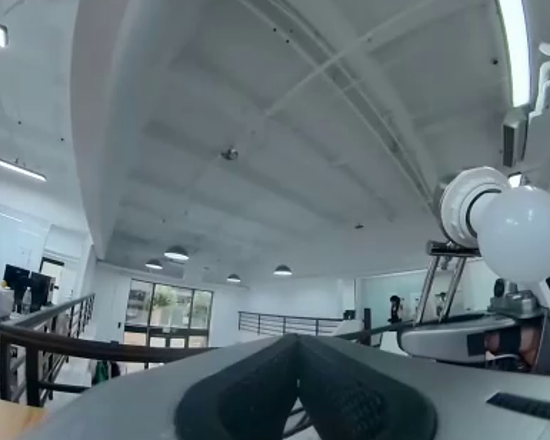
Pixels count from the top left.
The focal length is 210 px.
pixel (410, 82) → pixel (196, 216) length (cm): 575
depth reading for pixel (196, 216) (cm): 605
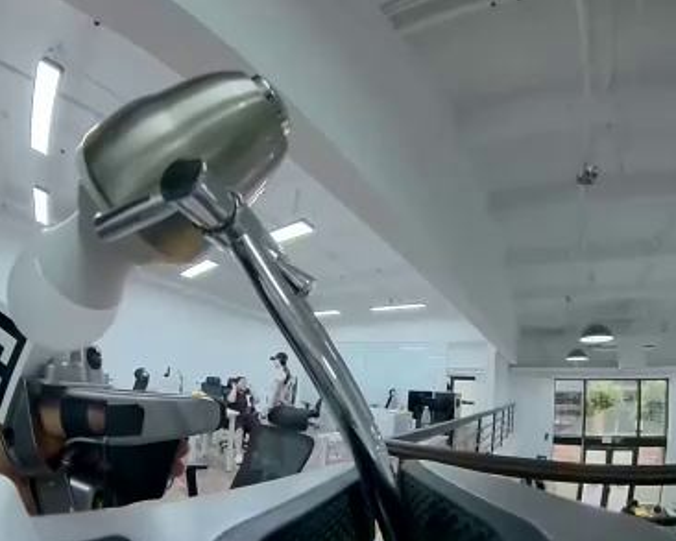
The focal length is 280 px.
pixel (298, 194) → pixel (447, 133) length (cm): 230
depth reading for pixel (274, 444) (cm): 154
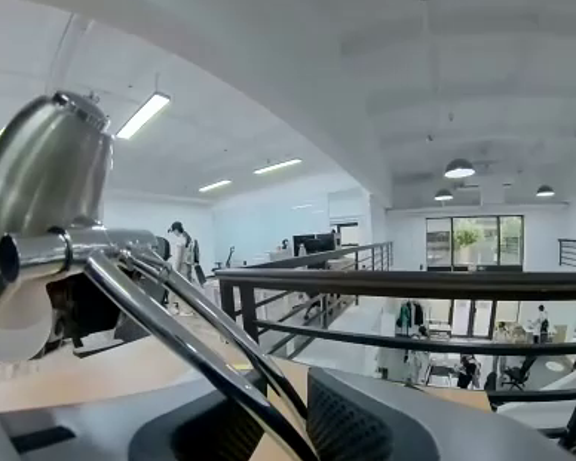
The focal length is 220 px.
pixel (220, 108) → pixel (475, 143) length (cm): 591
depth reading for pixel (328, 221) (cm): 573
